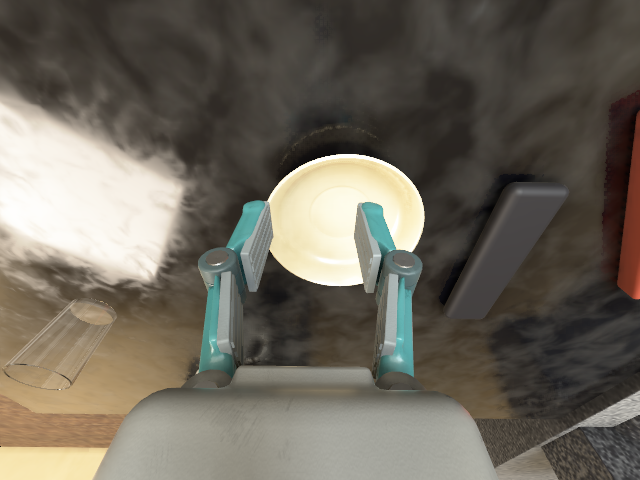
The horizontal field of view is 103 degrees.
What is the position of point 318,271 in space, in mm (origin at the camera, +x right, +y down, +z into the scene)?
(-1, 31, 250)

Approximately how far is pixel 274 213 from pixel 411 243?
0.388 ft

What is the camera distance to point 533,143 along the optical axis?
7.85 inches

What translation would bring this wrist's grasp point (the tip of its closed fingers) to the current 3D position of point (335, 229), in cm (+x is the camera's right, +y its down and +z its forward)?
(1.8, -0.7, 10.6)

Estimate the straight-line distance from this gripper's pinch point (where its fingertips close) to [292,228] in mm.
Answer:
102

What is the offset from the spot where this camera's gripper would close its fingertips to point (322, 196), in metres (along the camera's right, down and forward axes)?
(0.006, -0.034, 0.085)

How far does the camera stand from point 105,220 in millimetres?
246

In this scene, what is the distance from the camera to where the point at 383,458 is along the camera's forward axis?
0.142ft

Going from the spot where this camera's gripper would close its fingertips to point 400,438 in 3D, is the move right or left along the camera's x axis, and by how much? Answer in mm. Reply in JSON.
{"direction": "right", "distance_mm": 18}

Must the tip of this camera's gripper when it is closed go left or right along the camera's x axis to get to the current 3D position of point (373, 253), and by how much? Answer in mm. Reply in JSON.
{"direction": "right", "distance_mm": 26}

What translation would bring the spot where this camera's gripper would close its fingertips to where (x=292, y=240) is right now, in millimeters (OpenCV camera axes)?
(-22, 4, 104)

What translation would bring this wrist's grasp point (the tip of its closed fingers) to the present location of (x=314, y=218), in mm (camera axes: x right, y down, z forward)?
(-1, -16, 99)

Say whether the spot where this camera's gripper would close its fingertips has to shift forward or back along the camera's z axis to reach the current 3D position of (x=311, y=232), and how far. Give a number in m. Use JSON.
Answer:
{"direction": "forward", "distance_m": 0.106}

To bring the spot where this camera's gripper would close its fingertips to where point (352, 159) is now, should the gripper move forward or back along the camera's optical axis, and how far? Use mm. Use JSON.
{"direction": "forward", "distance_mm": 36}

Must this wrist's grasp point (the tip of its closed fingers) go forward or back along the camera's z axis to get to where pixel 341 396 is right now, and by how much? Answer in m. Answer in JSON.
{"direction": "back", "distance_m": 0.084}

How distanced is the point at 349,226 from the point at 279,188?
8.3cm

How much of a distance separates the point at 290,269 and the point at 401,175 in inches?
4.91

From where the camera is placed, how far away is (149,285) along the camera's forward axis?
0.995ft

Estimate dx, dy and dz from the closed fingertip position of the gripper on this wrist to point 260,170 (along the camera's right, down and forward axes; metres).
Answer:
(-0.046, -0.055, 0.078)

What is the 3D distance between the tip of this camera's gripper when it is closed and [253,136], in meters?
0.109
